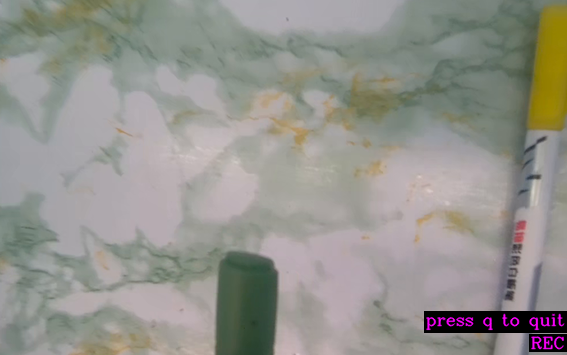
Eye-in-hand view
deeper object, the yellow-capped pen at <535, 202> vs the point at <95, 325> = The point at <95, 325>.
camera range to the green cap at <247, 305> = 3.1 inches.
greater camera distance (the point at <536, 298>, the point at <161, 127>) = The point at <161, 127>.
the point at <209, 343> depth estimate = 7.9 inches.
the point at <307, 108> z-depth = 7.1 inches.
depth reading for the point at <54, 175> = 8.6 inches.
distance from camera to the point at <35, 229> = 8.9 inches.
